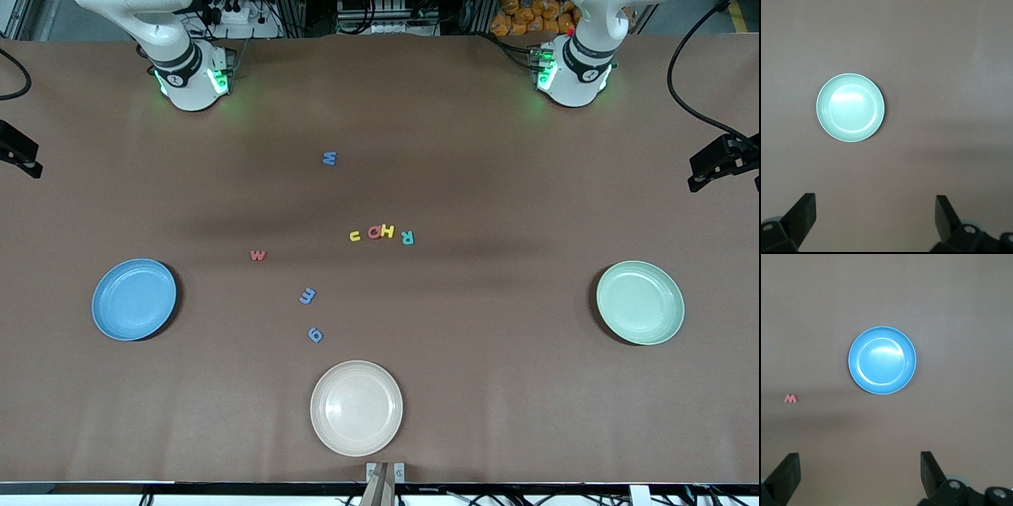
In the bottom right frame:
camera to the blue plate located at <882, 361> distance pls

61.4 cm.

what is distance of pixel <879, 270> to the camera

59.4 cm.

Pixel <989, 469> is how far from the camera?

68.7 cm.

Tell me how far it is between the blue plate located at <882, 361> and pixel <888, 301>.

17.7 cm.

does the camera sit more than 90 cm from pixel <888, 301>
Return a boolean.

False

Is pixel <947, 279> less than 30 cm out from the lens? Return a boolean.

False

